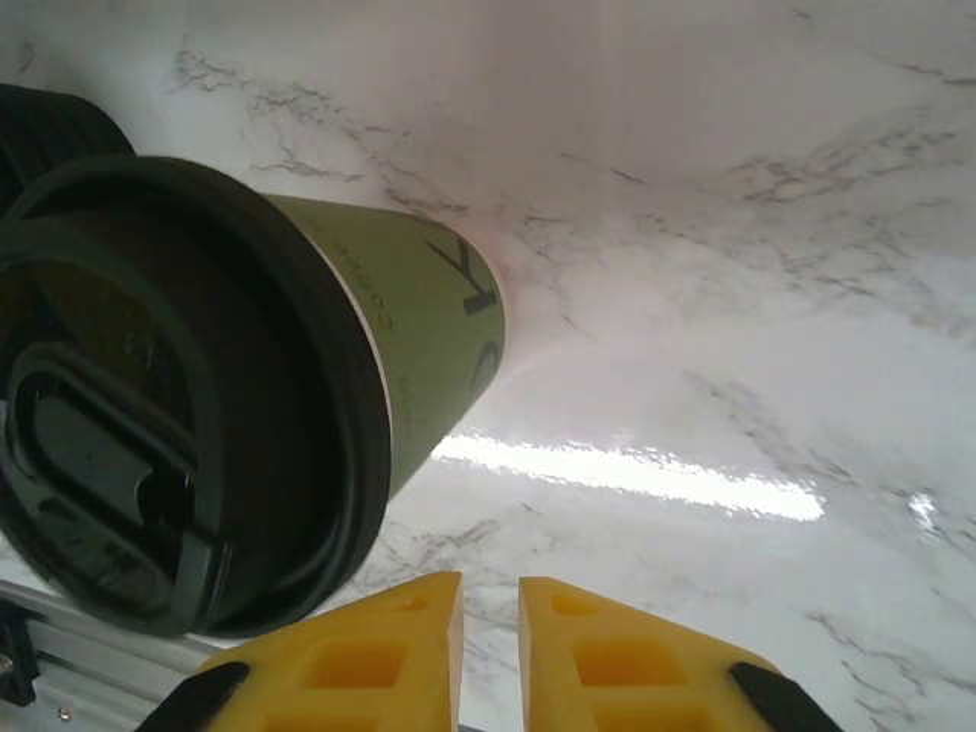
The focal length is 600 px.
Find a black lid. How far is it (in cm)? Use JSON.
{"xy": [194, 449], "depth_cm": 8.4}
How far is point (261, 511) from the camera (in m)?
0.085
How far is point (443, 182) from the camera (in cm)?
18.9
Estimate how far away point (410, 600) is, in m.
0.080
